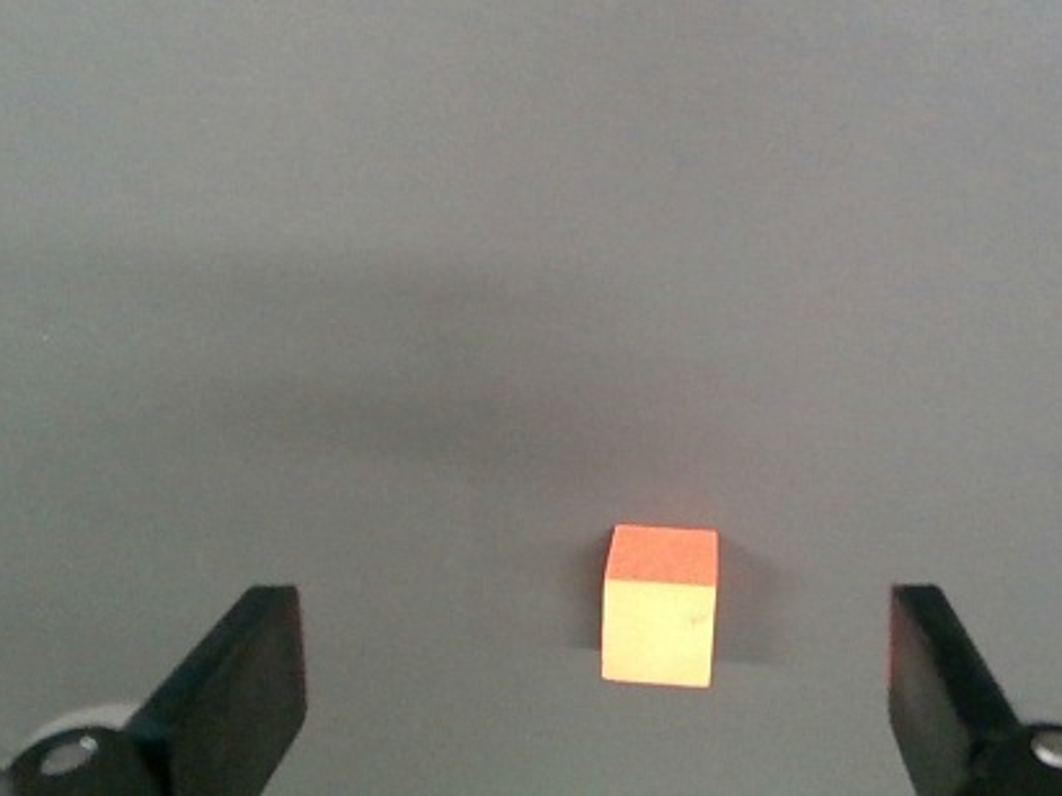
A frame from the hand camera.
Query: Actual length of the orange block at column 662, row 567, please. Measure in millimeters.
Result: Best guess, 86 millimeters.
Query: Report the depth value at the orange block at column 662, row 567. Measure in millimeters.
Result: That's 555 millimeters.
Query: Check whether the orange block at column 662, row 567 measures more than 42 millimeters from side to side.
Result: Yes.
